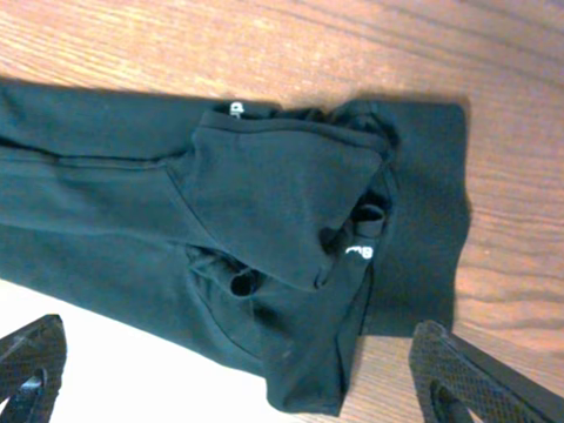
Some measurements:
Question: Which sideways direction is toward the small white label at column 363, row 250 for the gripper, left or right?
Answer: right

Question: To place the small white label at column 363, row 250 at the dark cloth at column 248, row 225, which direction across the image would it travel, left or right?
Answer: left

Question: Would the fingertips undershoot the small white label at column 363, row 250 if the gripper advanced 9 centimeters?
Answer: yes

